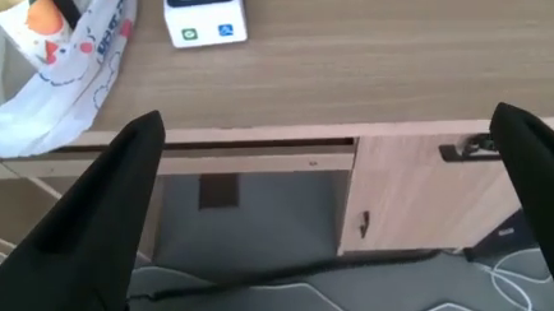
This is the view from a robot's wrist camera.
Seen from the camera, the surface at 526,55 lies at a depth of 48 centimeters.
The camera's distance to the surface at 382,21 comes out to 52 centimeters.
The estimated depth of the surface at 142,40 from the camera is 54 centimeters.
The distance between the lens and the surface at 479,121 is 45 centimeters.
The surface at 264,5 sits 56 centimeters from the camera.
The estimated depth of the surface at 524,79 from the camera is 47 centimeters.
